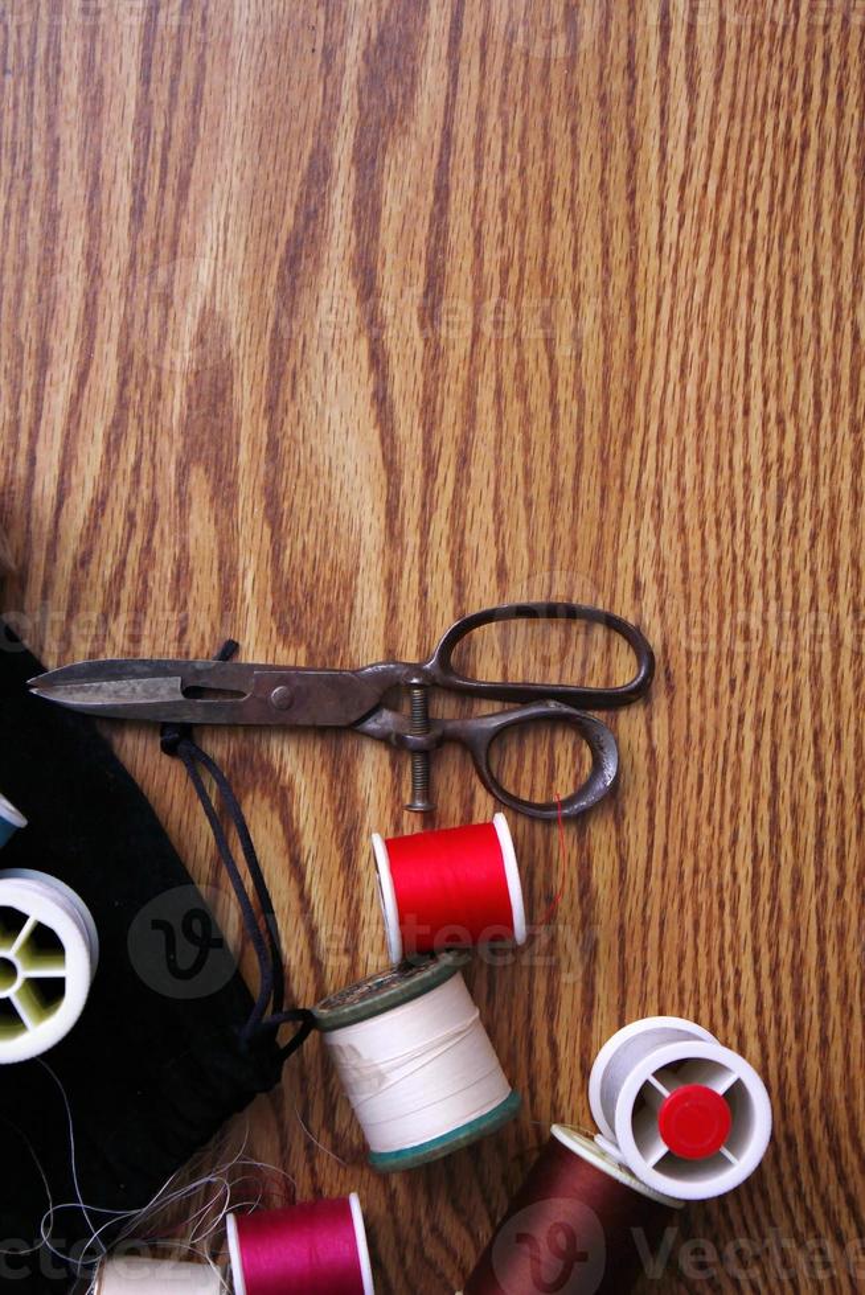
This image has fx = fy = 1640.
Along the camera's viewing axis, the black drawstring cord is 404 millimeters out.
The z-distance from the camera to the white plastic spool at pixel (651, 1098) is 395 millimeters.
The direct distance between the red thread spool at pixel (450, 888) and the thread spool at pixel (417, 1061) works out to 42 millimeters.
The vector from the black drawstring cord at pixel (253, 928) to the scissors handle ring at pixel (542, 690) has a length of 93 millimeters.
